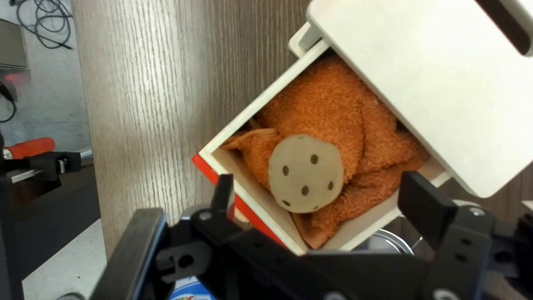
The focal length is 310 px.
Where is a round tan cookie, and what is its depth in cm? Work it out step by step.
Pixel: (305, 173)
Endpoints: (305, 134), (305, 213)
Apparent size = 213 - 134 = 79 px
Actual size ≈ 5.3 cm
Distance = focal length * actual size / apparent size = 310 * 5.3 / 79 = 20.8 cm
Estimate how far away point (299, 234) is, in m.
0.22
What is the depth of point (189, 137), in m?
0.28
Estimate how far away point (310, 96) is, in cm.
21.0
